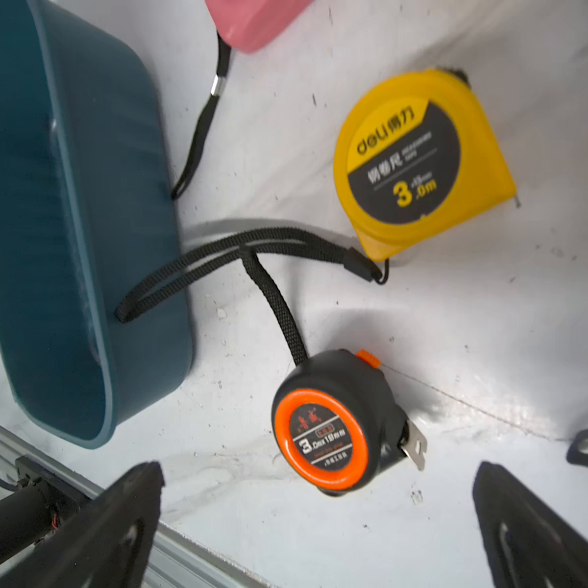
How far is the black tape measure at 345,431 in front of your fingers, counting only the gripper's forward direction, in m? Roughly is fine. Roughly 0.03 m.
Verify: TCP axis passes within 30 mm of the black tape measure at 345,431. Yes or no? Yes.
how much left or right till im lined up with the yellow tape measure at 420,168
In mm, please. Right 34 mm.
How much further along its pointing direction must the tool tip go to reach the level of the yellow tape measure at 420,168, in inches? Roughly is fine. Roughly 2 in.
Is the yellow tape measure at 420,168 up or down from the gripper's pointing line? Up.
